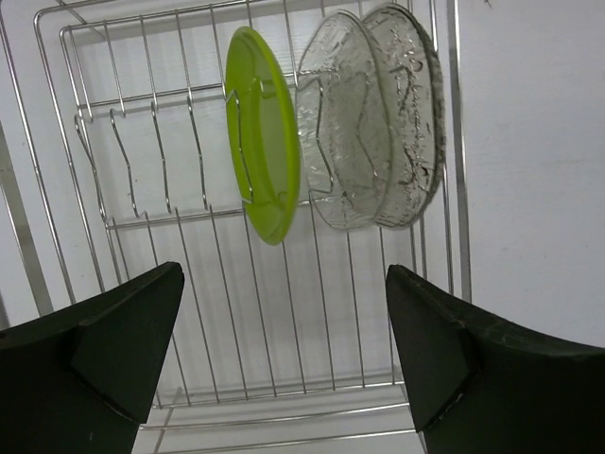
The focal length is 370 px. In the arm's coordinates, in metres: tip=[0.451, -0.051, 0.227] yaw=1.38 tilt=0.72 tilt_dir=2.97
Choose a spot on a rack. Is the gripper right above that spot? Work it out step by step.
Rack: pixel (142, 142)
Spot straight below the gripper: (290, 232)
Error right in the image ≈ -0.142 m
Error up in the image ≈ 0.064 m
Image right, in the arm's axes = (cos(yaw), sin(yaw)) = (cos(1.38), sin(1.38)) = (0.190, 0.982)
Image up, in the arm's axes = (-sin(yaw), cos(yaw)) = (-0.982, 0.190)
Move = error right * image right + error up * image up = -0.142 * (0.190, 0.982) + 0.064 * (-0.982, 0.190) = (-0.090, -0.127) m
New position = tip + move = (0.451, -0.051) + (-0.090, -0.127) = (0.361, -0.178) m
Length of the move = sqrt((-0.090)^2 + (-0.127)^2) = 0.156 m
Lined up (within 0.02 m)? 0.156 >= 0.02, so no
